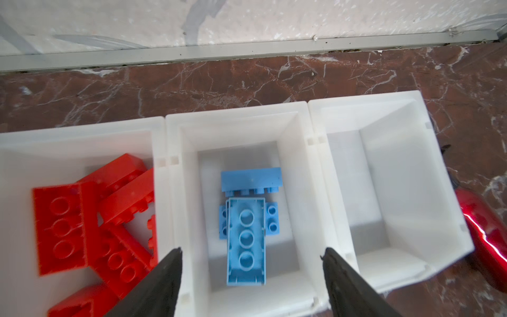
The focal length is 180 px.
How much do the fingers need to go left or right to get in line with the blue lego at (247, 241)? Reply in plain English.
Centering the tool tip on the blue lego at (247, 241) calls for a sideways translation of 0.4 cm left.
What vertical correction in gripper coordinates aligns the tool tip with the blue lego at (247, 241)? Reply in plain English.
In the tool frame, the vertical correction needed to align with the blue lego at (247, 241) is 4.3 cm down.
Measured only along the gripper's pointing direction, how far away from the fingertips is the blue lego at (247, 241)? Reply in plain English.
In the pointing direction, the distance still to close between the jaws and the blue lego at (247, 241) is 4.7 cm.
